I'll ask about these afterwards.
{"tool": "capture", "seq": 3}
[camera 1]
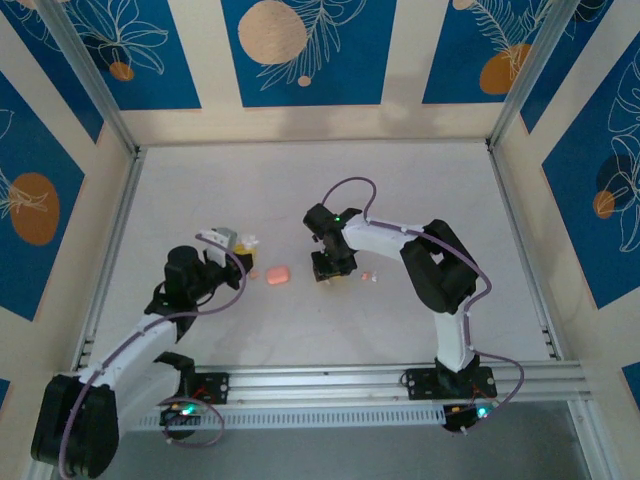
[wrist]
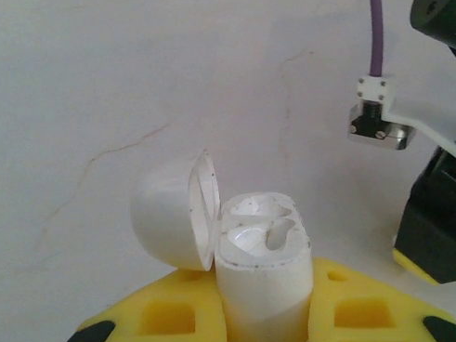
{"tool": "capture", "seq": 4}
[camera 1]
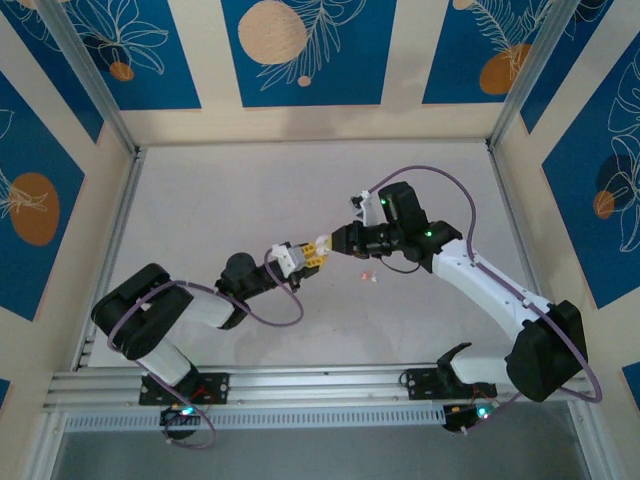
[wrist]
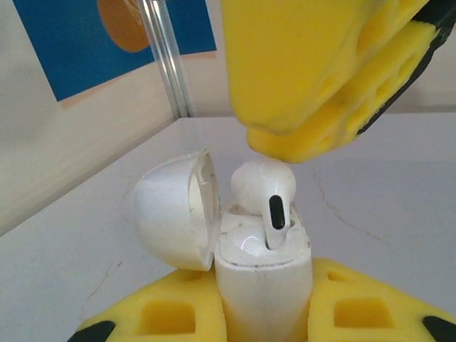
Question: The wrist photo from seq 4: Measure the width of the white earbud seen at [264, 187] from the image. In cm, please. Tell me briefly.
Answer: Maybe 1.2 cm.

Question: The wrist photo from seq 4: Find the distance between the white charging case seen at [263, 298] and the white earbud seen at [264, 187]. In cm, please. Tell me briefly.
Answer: The distance is about 2.1 cm.

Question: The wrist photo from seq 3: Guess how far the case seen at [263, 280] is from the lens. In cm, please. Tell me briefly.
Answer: Close to 6.7 cm.

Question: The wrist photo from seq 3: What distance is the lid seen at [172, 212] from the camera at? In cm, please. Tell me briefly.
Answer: It's 6.8 cm away.

